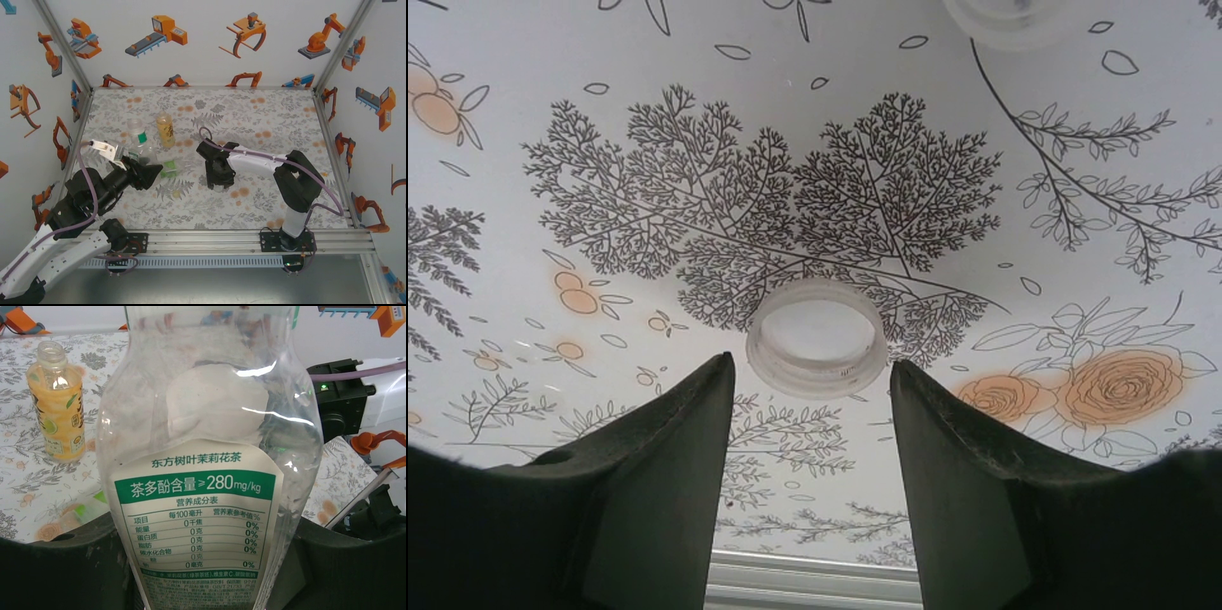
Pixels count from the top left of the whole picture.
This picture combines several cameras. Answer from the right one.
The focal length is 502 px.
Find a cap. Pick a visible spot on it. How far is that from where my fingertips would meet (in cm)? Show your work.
Where the fingertips would meet: pixel (811, 367), depth ~ 14.9 cm
Cap: pixel (816, 338), depth ~ 16.0 cm
Forward = object depth - fingertip depth = 16.0 - 14.9 = 1.1 cm
Right of the fingertips ~ 0.1 cm
Down from the fingertips ~ -0.8 cm
Distance = sqrt(forward**2 + right**2 + down**2) = sqrt(1.1**2 + 0.1**2 + (-0.8)**2) = 1.4 cm
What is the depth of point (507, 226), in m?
0.14
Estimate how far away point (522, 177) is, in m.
0.13
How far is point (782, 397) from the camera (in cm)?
17.9
